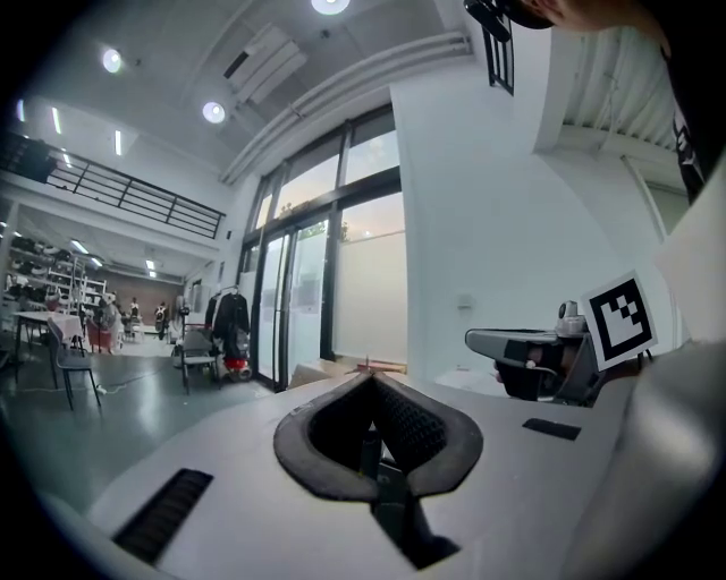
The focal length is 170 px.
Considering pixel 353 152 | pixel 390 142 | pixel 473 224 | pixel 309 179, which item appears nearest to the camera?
pixel 473 224

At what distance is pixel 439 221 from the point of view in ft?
3.736

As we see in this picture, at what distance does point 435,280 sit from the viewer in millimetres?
1101

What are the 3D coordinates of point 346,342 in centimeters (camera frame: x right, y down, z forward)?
(-20.9, 58.0, 173.4)

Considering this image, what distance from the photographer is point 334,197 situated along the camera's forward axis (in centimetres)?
202.1

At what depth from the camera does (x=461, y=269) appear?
1035 mm

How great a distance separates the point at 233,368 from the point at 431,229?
304.3 centimetres

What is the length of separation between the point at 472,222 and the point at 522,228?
345 millimetres

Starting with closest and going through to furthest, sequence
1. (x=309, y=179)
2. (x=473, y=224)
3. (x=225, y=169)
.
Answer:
1. (x=473, y=224)
2. (x=309, y=179)
3. (x=225, y=169)

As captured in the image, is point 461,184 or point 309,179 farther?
point 309,179

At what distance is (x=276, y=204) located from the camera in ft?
9.754

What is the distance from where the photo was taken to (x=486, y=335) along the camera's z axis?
0.164 metres

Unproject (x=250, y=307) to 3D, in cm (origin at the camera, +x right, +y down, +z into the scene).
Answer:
(-203.3, 36.0, 266.8)

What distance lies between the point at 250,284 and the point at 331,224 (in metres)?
2.059

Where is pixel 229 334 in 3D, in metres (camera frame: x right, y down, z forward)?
(-1.960, 0.686, 2.044)

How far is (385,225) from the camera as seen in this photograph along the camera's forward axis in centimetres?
175.1

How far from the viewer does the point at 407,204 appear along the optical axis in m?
1.265

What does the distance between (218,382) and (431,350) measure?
9.509 ft

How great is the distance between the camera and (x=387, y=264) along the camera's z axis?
1.660 metres

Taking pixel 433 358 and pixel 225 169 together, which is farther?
pixel 225 169

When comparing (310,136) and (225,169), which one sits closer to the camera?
(310,136)

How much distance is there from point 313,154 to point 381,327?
343.5 cm

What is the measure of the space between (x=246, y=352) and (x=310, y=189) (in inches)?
106.64
